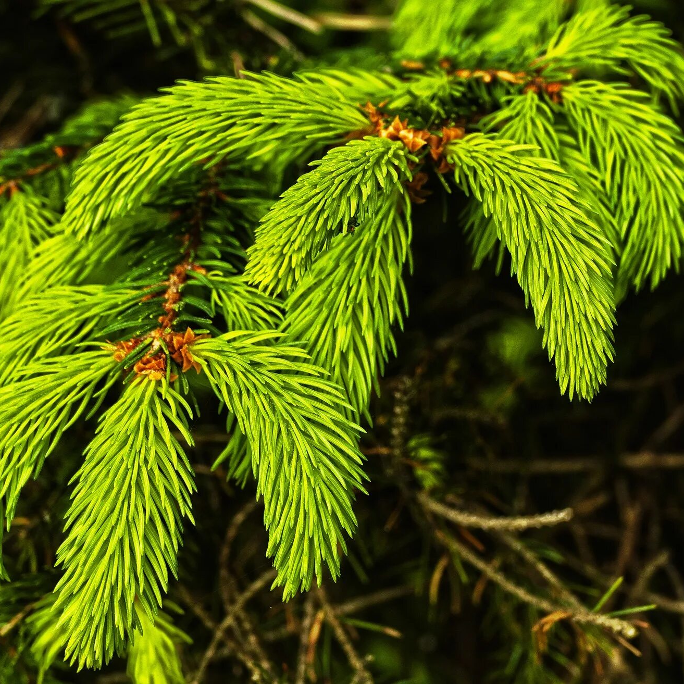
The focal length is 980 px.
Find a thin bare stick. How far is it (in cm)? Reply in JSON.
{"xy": [599, 463], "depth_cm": 37.8}
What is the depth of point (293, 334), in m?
0.24
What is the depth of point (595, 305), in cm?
22.8
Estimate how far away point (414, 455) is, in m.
0.30
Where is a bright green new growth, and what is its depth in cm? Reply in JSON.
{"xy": [214, 134], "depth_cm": 24.5}
